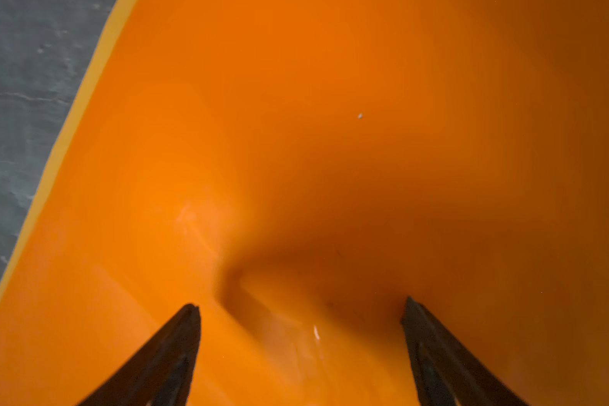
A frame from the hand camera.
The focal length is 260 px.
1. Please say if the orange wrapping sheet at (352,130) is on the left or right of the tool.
To line up with the orange wrapping sheet, the gripper must shift right.
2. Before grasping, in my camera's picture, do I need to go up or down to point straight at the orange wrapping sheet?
Judging by the wrist camera, the tool tip reaches alignment with the orange wrapping sheet by moving up.
